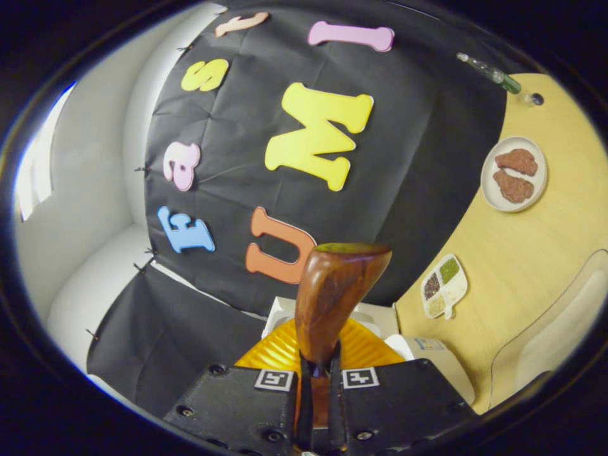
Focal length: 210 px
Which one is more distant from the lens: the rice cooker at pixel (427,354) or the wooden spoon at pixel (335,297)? The rice cooker
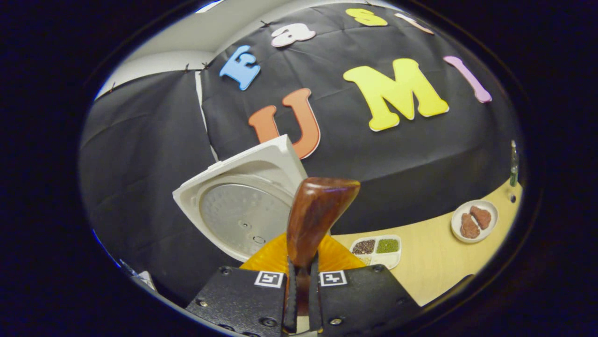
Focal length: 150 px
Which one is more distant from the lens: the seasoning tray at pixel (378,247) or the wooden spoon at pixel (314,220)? The seasoning tray
